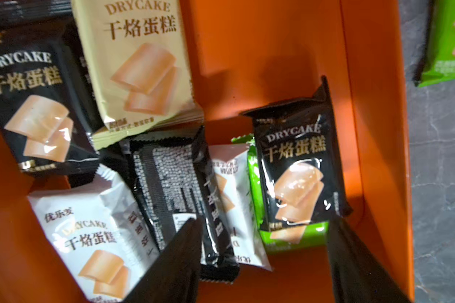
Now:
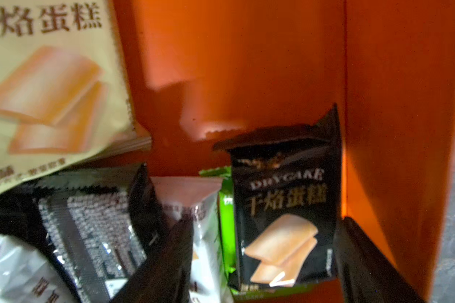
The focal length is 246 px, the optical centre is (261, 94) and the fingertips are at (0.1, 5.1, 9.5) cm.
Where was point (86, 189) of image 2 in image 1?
[165, 141]
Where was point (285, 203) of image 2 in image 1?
[294, 153]
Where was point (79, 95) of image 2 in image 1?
[162, 75]
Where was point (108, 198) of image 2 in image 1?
[179, 148]
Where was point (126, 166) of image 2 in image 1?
[189, 129]
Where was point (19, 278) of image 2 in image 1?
[121, 206]
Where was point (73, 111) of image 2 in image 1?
[159, 86]
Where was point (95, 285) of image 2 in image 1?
[166, 217]
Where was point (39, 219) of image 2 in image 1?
[133, 166]
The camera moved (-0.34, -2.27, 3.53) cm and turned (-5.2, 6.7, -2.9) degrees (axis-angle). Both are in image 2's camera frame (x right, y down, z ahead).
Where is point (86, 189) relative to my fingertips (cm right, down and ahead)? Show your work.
Same point in image 1: (165, 141)
Lens distortion: small
Without the rotation = (165, 141) rotated by (5.2, -6.7, 2.9) degrees = (130, 114)
Parallax in y = 114 - 189 = -75 px
Pixels from centre = 114 - 94 = 20 px
Depth = (focal length × move down - pixels from centre × move ahead) / parallax = (246 × (-2.27) - 20 × 3.53) / (-75) = (-558.42 - 70.6) / (-75) = -629.02 / (-75) = 8.4 cm
Right of the camera = (x - centre x) × depth / focal length = (86 - 261) × 8.4 / 246 = -6.0 cm
Down from the camera = (y - centre y) × depth / focal length = (189 - 94) × 8.4 / 246 = 3.2 cm
Offset = (right, down, depth) - fingertips = (-6.0, 3.2, 8.4) - (0.1, 5.1, 9.5) = (-6.1, -1.9, -1.1) cm
Would the fingertips close on that exact spot? no
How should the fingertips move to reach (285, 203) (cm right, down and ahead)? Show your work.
Same point in image 1: (294, 153)
Lens distortion: small
Without the rotation = (294, 153) rotated by (5.2, -6.7, 2.9) degrees = (262, 130)
Parallax in y = 130 - 203 = -73 px
Pixels from centre = 130 - 94 = 36 px
Depth = (focal length × move down - pixels from centre × move ahead) / parallax = (246 × (-2.27) - 36 × 3.53) / (-73) = (-558.42 - 127.08) / (-73) = -685.5 / (-73) = 9.4 cm
Right of the camera ≈ 0.9 cm
Down from the camera ≈ 3.9 cm
Offset = (right, down, depth) - fingertips = (0.9, 3.9, 9.4) - (0.1, 5.1, 9.5) = (0.8, -1.2, -0.1) cm
Would the fingertips close on that exact spot? maybe
